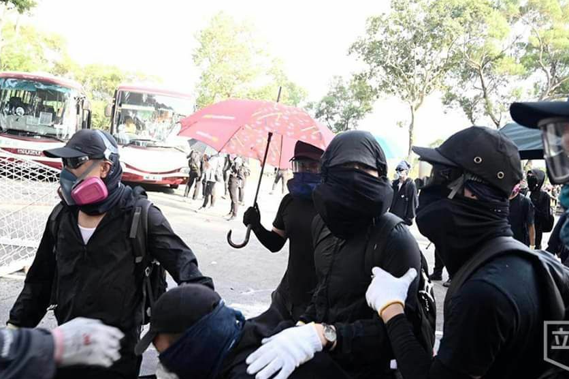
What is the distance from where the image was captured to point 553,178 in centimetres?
119

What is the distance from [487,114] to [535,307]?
2834 cm

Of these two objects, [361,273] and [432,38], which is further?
[432,38]

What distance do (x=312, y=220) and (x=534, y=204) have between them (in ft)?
16.4

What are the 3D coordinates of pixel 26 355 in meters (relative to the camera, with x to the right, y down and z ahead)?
(-0.66, 0.43, 1.19)

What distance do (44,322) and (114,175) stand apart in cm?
275

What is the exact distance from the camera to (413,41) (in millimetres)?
24255

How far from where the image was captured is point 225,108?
3993 millimetres

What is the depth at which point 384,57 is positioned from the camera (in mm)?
25290

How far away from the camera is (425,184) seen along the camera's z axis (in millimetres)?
1690

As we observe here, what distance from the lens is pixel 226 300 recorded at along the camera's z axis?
17.6 feet

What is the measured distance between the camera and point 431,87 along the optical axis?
2522 cm

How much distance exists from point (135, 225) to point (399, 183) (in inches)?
285

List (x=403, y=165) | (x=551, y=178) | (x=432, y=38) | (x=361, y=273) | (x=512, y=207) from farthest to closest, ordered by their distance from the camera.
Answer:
(x=432, y=38)
(x=403, y=165)
(x=512, y=207)
(x=361, y=273)
(x=551, y=178)

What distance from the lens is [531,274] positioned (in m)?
1.36

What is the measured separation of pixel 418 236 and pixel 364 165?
11.1 meters

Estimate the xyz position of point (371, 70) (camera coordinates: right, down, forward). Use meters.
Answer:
(4.92, -6.74, 26.21)

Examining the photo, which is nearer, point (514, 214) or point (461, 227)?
point (461, 227)

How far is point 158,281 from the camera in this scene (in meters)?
2.43

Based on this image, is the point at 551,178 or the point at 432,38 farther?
the point at 432,38

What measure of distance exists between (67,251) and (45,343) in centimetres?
110

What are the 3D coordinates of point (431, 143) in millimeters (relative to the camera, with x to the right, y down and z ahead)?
(11219, -3519, 35340)

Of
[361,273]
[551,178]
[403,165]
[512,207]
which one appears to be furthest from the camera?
[403,165]
